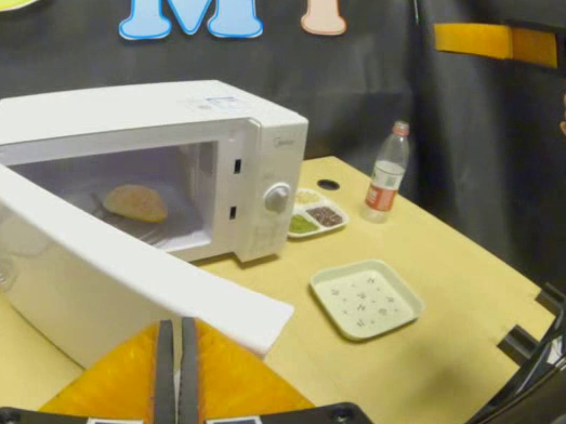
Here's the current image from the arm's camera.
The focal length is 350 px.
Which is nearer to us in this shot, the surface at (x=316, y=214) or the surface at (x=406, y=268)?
The surface at (x=406, y=268)
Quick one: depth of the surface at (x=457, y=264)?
66.0 cm
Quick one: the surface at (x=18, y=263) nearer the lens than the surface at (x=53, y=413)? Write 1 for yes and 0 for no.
0
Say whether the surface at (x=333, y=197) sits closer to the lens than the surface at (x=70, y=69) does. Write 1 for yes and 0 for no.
0
